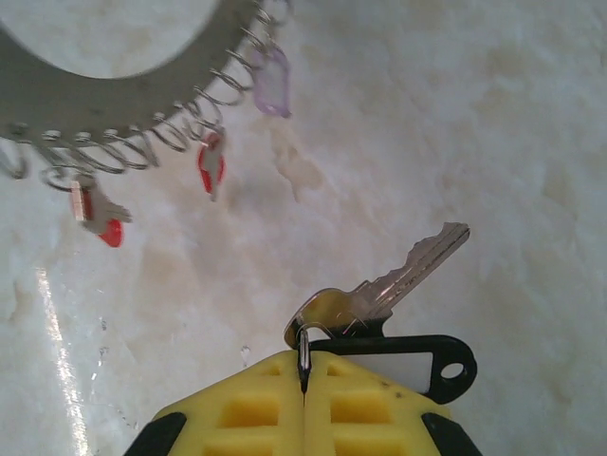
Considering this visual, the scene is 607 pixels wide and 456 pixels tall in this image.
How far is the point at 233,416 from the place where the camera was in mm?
71

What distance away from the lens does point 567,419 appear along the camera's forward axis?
0.220 m

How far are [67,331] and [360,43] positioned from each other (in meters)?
0.309

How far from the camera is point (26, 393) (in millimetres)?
202

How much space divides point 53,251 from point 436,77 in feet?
1.037

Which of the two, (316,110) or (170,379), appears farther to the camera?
(316,110)

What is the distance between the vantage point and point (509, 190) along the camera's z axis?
27.8 cm

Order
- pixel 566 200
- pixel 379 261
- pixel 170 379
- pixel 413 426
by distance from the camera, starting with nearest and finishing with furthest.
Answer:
pixel 413 426
pixel 170 379
pixel 379 261
pixel 566 200

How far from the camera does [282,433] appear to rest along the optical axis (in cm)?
5.8

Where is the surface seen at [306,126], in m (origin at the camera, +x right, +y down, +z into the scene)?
(0.002, -0.080, 0.284)

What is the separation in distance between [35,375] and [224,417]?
199 millimetres

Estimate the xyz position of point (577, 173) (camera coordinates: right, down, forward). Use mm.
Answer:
(214, -46, 289)

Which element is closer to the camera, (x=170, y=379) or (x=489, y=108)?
(x=170, y=379)

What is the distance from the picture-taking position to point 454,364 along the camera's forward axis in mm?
94

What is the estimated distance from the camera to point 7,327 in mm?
214

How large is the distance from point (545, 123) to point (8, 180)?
0.406 m

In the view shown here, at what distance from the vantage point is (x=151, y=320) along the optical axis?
222 mm
